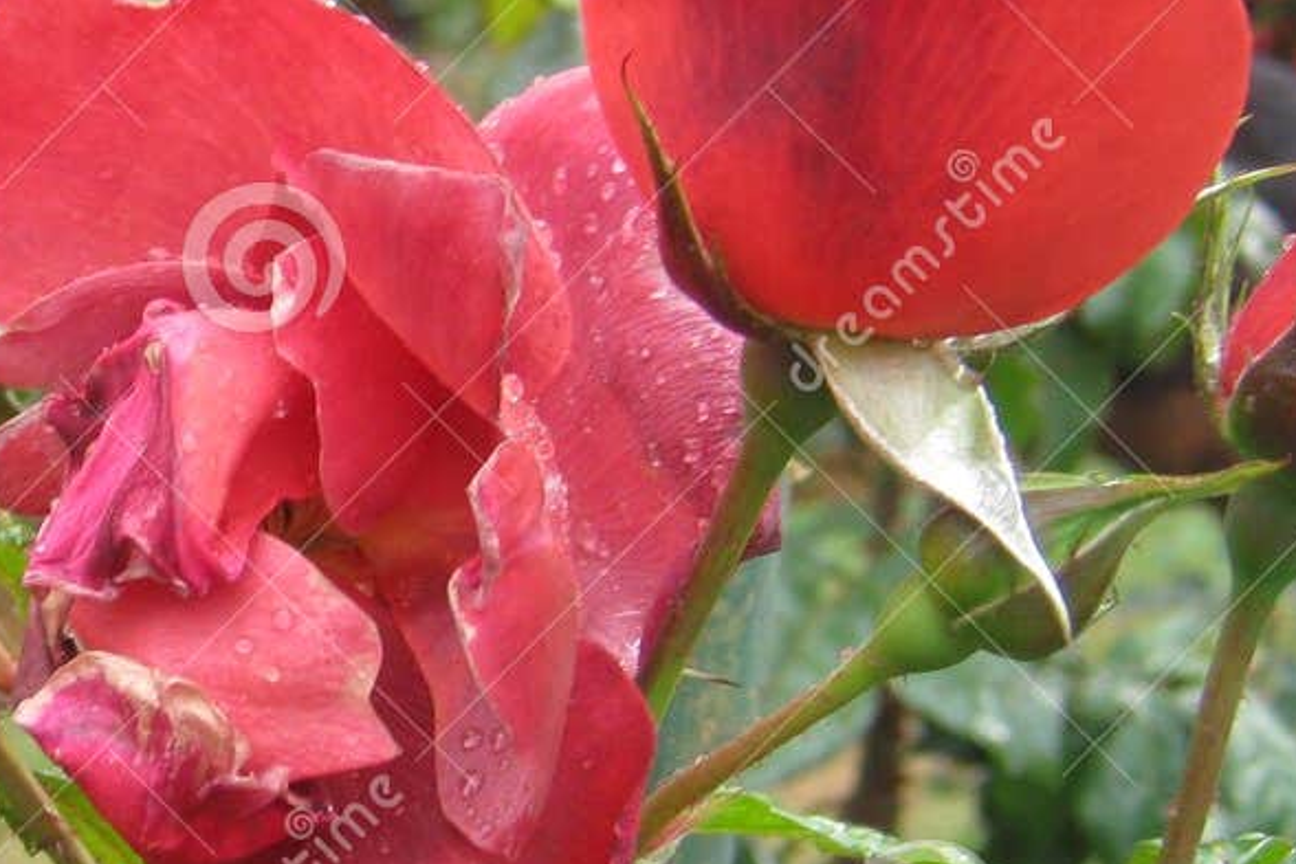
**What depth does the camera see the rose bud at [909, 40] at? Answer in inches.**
~18.8 in.

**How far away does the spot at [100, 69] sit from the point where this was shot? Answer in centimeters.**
~51.2 cm.

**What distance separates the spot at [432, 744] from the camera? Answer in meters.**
~0.481 m.

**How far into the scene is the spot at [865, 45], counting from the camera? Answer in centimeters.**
~47.8 cm.

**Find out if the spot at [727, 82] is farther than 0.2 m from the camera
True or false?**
True.

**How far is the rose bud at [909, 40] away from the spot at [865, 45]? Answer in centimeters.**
~0.4 cm.

